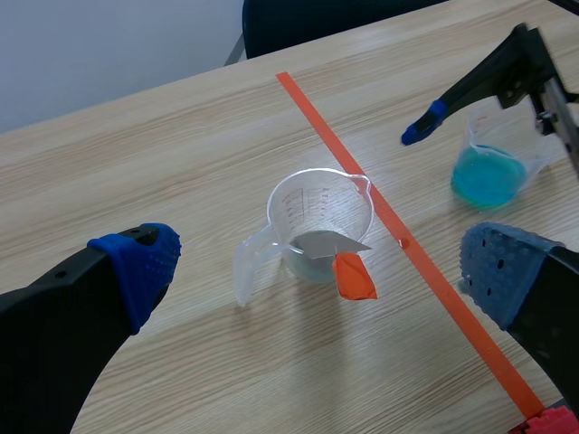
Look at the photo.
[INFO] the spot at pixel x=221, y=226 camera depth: 41 cm
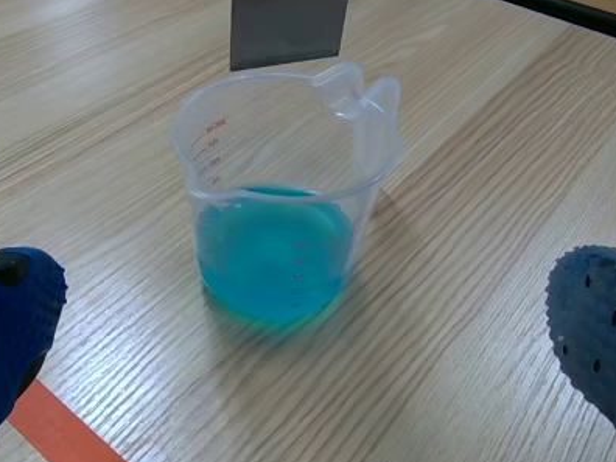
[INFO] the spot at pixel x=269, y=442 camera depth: 25 cm
